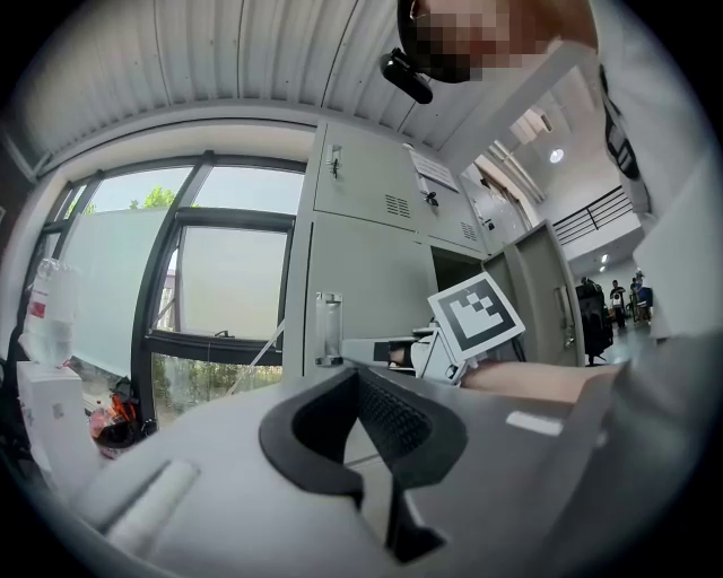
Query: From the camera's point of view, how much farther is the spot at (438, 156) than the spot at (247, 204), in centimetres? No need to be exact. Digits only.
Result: 36
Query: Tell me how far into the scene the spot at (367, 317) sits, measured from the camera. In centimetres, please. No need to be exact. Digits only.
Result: 30
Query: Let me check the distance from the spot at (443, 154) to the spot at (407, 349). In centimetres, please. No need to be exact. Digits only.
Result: 209
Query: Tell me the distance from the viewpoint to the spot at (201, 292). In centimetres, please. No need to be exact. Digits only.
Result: 86
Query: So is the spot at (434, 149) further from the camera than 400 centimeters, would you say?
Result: no
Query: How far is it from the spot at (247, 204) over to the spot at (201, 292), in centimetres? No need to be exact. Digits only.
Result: 72
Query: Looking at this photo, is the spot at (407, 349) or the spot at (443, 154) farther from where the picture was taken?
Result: spot at (443, 154)
